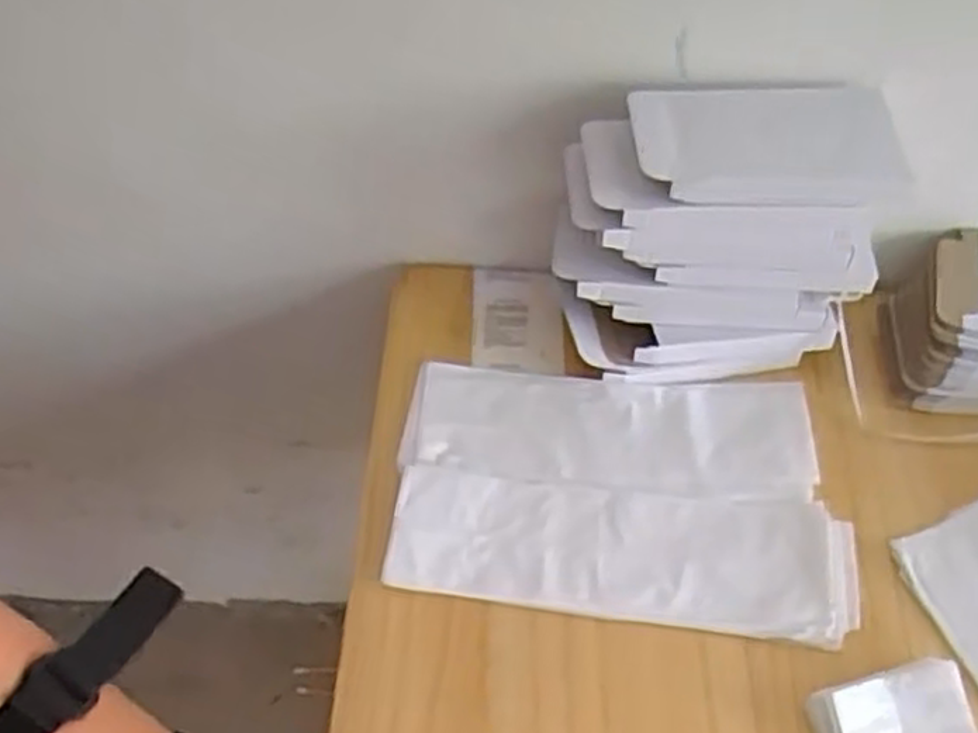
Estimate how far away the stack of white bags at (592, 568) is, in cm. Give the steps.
Endpoints: (392, 521), (858, 580)
Actual size ≈ 27.0 cm
Apparent size = √((858 - 392)² + (580 - 521)²) = 470 px
Focal length ≈ 980 px
Depth = focal length × actual size / apparent size = 980 × 27.0 / 470 = 56.3 cm
